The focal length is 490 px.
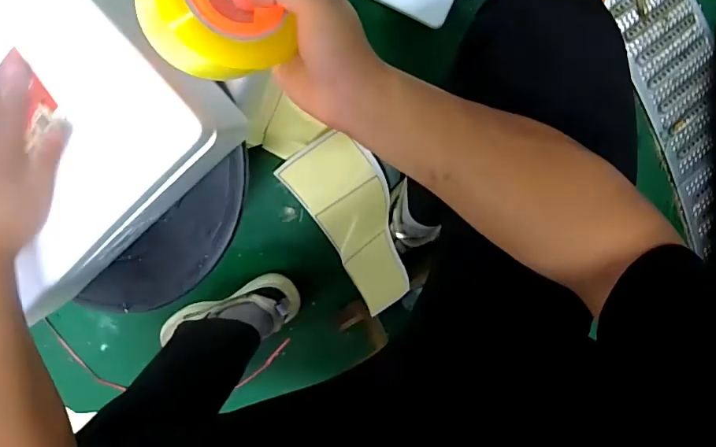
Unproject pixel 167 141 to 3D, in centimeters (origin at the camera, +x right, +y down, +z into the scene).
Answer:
(-14.3, -6.3, 34.4)

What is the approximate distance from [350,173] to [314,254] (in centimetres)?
15.5

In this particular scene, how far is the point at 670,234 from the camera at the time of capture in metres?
0.30

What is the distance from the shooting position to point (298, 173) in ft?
2.60

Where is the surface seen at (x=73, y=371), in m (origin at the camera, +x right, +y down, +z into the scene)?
(-0.624, 0.351, 0.925)

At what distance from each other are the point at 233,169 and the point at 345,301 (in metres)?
0.39

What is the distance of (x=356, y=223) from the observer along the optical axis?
797mm

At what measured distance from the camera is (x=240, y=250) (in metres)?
0.84

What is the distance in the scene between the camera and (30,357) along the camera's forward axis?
30.0cm

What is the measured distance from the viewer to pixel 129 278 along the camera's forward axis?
1.834 ft

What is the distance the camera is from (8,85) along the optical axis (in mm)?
316

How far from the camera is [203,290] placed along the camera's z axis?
873mm

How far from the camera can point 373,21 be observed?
728mm

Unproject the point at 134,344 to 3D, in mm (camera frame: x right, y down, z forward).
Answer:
(-447, 256, 899)
